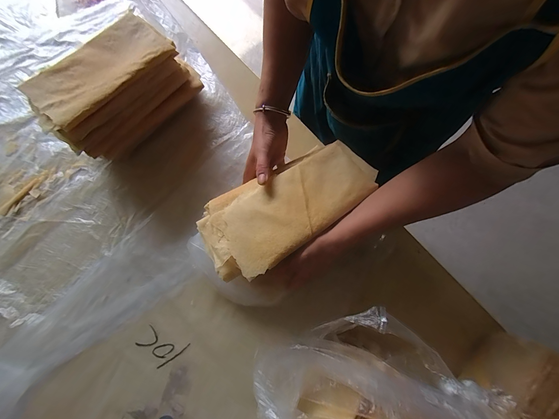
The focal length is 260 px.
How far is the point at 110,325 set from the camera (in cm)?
52.2

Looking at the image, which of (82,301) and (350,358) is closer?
(350,358)

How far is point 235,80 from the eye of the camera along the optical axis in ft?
2.307

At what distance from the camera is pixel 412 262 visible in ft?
1.844

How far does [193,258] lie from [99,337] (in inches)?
9.26

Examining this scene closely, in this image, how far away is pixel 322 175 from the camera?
421 mm

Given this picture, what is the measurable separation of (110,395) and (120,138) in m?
0.503

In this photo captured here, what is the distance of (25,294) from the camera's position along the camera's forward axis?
538 mm

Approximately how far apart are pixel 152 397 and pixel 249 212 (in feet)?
1.330

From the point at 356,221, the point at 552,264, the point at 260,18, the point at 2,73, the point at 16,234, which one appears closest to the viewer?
the point at 356,221

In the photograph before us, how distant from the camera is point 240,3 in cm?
180.1

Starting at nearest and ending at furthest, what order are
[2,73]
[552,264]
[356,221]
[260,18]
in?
[356,221]
[2,73]
[552,264]
[260,18]

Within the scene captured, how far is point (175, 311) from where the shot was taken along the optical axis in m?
0.529

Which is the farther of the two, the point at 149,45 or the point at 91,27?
the point at 91,27

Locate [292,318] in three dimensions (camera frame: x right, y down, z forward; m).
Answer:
(0.026, 0.208, 0.492)

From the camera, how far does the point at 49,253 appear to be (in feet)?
1.837

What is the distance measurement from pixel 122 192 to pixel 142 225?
9.3cm

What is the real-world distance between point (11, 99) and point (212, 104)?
1.648 feet

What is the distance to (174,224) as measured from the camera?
0.572 m

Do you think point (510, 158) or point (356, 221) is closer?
point (510, 158)

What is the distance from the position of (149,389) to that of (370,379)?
0.406m

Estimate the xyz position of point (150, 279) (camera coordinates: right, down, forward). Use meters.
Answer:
(-0.270, 0.146, 0.546)

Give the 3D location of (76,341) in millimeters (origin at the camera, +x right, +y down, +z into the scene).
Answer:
(-394, 256, 510)
